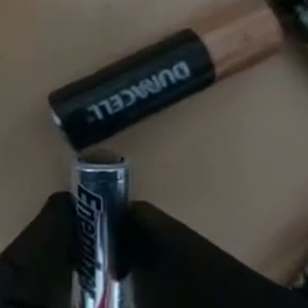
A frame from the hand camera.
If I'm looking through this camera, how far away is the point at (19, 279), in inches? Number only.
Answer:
2.5
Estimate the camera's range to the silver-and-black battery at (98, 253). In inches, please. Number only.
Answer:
3.6
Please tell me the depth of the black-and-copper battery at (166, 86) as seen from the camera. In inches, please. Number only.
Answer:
3.4
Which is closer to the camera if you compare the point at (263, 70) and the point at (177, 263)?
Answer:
point at (177, 263)
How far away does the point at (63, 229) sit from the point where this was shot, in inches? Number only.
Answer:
3.4
